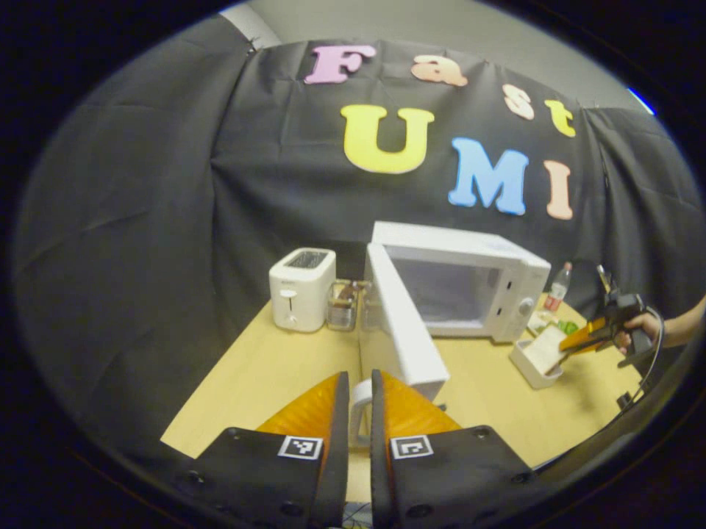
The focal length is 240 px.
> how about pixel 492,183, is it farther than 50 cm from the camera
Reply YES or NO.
YES.
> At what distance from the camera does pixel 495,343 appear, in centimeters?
52.6 cm.
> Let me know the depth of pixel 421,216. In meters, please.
0.811 m.
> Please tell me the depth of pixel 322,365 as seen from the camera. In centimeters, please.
44.5 cm.
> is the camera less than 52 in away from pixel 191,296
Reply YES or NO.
YES.
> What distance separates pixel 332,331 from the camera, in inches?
22.7 in.
